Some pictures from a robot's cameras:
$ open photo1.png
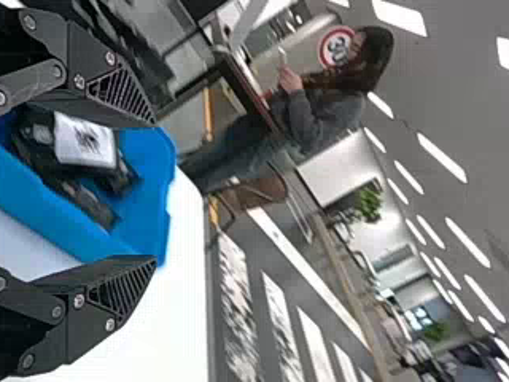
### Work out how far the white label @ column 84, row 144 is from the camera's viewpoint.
0.44 metres

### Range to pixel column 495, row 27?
2.56 metres

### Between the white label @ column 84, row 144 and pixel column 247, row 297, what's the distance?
2.39 metres

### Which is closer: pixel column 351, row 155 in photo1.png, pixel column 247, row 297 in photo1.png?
pixel column 247, row 297 in photo1.png

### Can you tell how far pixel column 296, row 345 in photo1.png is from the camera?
2.79 metres

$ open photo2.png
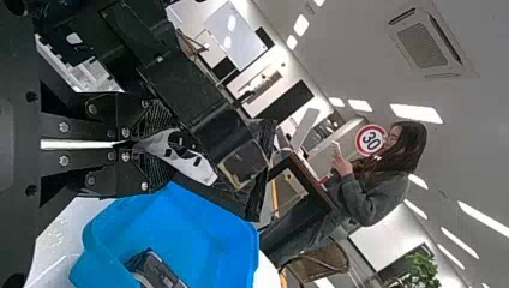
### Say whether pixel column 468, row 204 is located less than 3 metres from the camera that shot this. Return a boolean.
false

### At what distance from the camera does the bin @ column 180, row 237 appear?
0.45 metres

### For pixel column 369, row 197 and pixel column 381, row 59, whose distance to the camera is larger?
pixel column 381, row 59

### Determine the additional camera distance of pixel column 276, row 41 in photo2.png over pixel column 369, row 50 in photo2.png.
2.42 metres

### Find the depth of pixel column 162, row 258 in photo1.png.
0.42 metres

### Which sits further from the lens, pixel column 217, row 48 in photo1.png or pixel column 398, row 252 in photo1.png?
pixel column 398, row 252 in photo1.png

